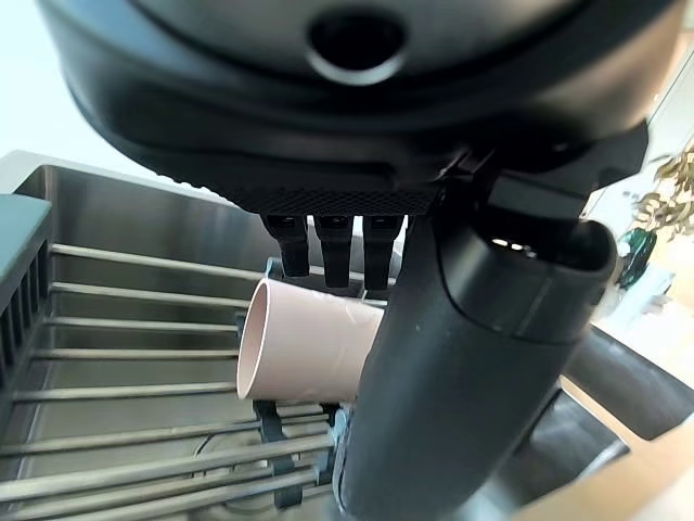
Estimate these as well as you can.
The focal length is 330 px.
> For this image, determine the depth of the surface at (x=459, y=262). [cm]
~6.9 cm.
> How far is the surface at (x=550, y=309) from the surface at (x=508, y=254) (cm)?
~1.5 cm.
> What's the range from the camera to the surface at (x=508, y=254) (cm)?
~6.4 cm.
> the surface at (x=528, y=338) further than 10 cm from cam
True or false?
False.
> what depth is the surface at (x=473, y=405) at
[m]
~0.080 m.
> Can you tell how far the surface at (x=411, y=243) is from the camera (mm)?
~83 mm.
